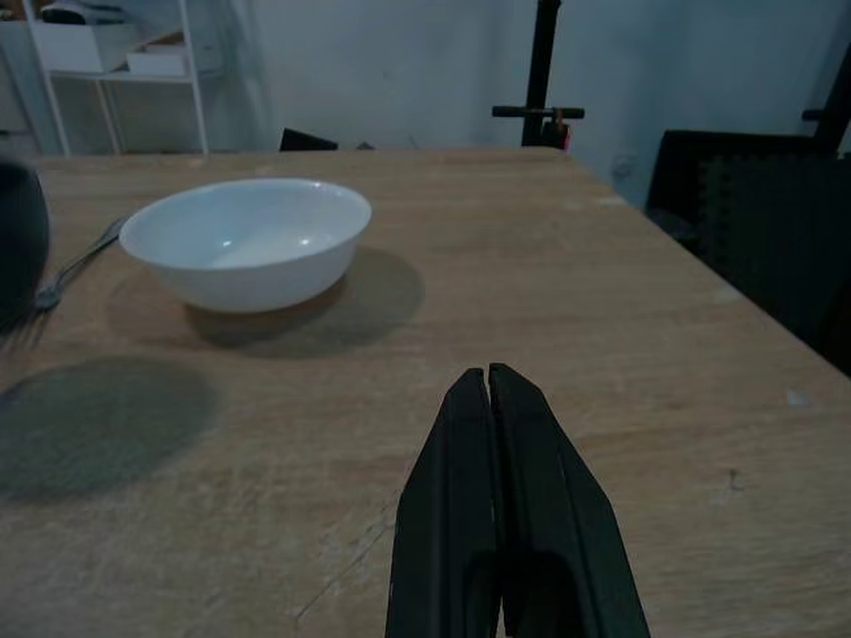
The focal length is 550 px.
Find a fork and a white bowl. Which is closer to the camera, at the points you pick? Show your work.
Fork: at (21, 328), depth ≈ 31.5 cm
White bowl: at (249, 245), depth ≈ 39.0 cm
Comparison: 31.5 < 39.0
Closer: fork
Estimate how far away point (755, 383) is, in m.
0.271
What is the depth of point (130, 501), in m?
0.210
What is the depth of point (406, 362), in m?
0.288
